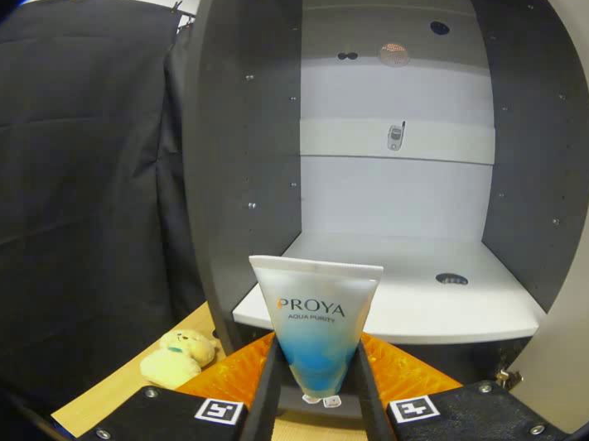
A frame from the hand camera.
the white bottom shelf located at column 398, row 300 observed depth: 259 mm
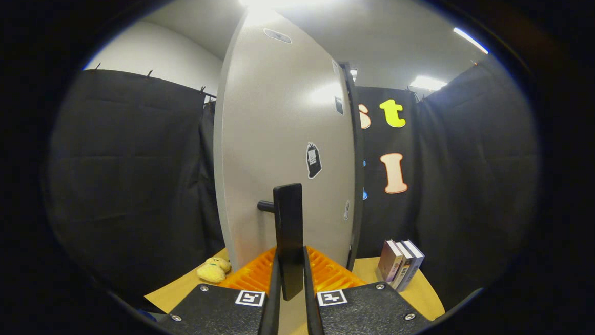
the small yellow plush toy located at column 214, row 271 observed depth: 492 mm
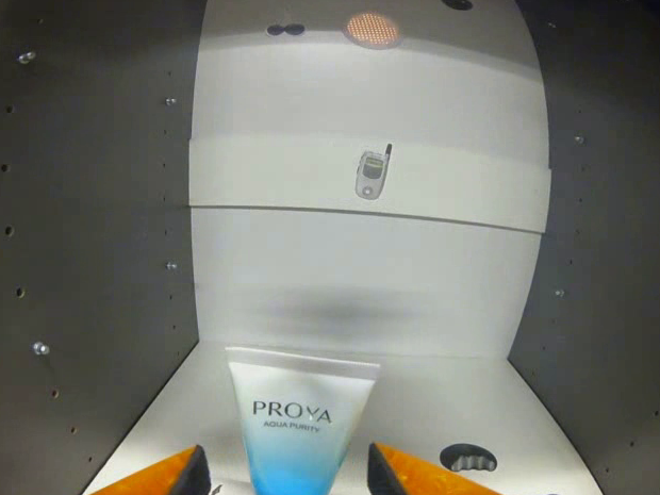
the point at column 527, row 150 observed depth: 284 mm
